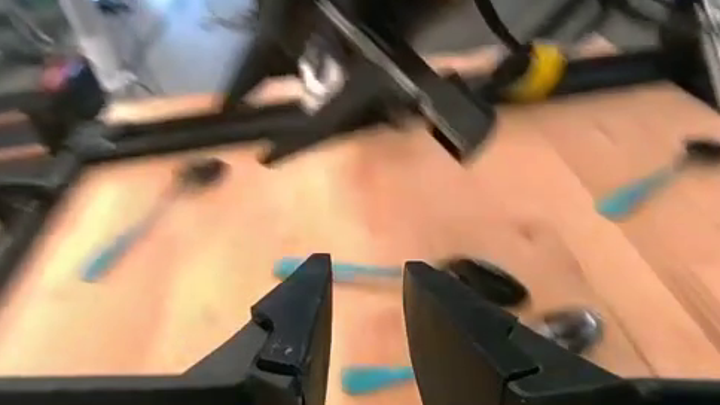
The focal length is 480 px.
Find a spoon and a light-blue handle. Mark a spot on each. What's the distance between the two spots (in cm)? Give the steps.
Spoon: at (705, 154), depth: about 44.7 cm
Light-blue handle: at (365, 378), depth: about 31.2 cm
Difference across the image: about 36.5 cm
Depth difference = 44.7 - 31.2 = 13.5 cm
Total distance = sqrt(difference across the image^2 + depth difference^2) = sqrt(36.5^2 + 13.5^2) = 38.9 cm
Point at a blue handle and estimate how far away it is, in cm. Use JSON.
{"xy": [616, 207], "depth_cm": 40.9}
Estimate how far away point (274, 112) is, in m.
0.61
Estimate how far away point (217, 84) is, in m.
2.72
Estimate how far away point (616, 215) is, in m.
0.40
